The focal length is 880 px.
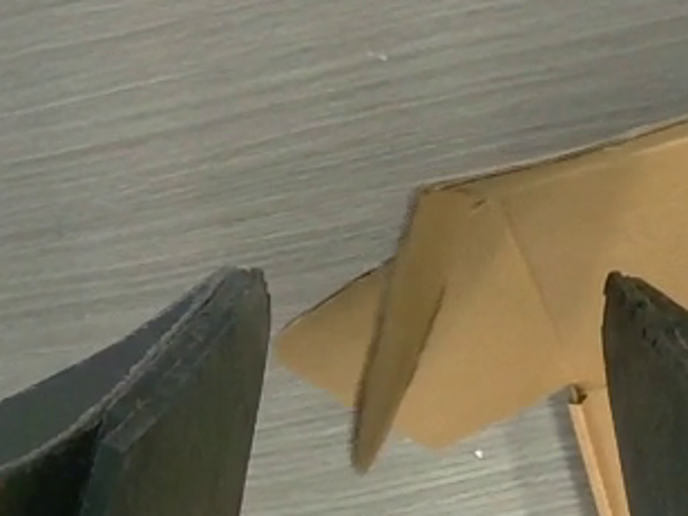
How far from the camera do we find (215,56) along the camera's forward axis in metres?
0.430

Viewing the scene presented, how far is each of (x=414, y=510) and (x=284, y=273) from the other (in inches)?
4.71

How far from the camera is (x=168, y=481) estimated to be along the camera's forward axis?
0.097 meters

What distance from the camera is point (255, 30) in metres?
0.427

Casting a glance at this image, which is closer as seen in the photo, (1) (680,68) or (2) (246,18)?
(1) (680,68)

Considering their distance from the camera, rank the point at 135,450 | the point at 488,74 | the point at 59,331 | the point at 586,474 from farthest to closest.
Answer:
the point at 59,331
the point at 488,74
the point at 586,474
the point at 135,450

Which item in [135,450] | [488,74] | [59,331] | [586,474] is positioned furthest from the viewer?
[59,331]

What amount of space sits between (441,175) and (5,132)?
21.5cm

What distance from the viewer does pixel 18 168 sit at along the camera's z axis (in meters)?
0.444

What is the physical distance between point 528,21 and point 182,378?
34.2 centimetres

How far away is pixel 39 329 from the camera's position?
43.3cm

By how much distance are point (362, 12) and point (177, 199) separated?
126 mm

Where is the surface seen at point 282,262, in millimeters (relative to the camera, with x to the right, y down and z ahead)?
(-27, 1, 413)

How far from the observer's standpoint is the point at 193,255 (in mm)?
422

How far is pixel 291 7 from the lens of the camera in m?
0.425

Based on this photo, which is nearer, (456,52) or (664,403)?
(664,403)

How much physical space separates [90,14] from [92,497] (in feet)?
1.335

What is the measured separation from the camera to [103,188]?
43.4 cm

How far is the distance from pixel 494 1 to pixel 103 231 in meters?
0.215

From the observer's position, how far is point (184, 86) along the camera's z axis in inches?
16.99

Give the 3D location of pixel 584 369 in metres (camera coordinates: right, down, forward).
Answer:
(0.092, 0.043, 0.333)

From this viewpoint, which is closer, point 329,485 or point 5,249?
point 329,485

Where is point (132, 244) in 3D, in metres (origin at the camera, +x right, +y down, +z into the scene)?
(-0.098, -0.007, 0.429)
